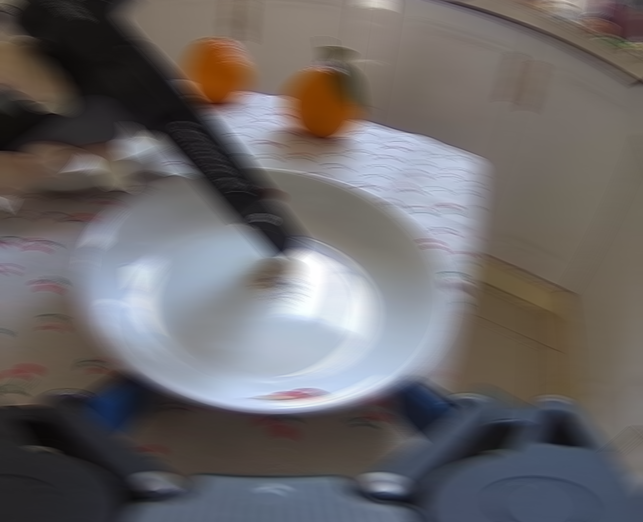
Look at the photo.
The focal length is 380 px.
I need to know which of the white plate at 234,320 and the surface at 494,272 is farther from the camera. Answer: The surface at 494,272.
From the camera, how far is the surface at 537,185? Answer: Approximately 942 mm.
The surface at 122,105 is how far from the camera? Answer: Approximately 126 mm.
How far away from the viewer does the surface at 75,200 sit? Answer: Approximately 249 mm.
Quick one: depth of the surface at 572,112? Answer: Approximately 794 mm.
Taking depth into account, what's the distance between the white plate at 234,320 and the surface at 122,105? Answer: Approximately 102 mm.
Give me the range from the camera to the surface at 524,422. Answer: Approximately 79 mm.
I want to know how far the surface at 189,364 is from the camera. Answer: Approximately 139 mm.
